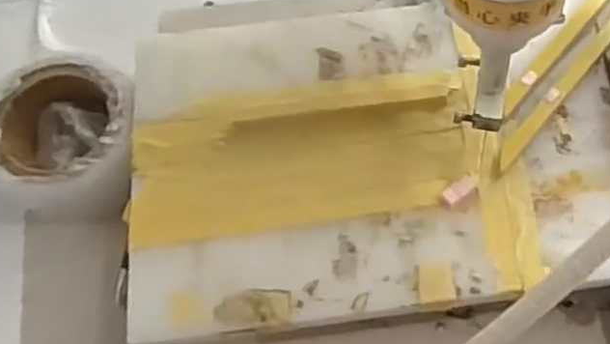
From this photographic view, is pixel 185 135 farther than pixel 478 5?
Yes

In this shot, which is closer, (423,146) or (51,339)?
(423,146)

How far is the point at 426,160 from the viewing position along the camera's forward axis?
0.46m

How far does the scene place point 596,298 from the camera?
0.47 metres

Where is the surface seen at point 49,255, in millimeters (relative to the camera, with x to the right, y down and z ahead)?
(-157, 52, 528)

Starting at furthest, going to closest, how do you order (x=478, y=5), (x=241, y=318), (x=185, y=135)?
(x=185, y=135), (x=241, y=318), (x=478, y=5)

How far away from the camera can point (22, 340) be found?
1.685ft

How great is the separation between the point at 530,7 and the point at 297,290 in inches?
8.36

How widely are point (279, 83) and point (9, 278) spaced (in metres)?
0.21

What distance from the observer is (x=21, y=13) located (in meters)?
0.60

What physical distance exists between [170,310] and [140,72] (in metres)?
0.15

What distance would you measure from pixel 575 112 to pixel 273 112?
7.35 inches

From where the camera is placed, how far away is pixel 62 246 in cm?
52.9

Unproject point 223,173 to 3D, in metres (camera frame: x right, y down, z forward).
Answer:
(-0.046, 0.001, 0.474)

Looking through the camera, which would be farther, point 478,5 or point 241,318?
point 241,318

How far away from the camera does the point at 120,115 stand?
511mm

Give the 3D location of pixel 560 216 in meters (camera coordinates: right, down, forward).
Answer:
(0.150, 0.027, 0.432)

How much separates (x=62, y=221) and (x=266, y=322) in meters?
0.17

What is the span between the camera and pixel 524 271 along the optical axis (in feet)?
1.39

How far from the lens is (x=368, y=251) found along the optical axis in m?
0.44

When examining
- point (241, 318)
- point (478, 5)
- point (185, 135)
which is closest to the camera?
point (478, 5)

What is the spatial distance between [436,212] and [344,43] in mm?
130

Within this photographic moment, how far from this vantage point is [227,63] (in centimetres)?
49.8
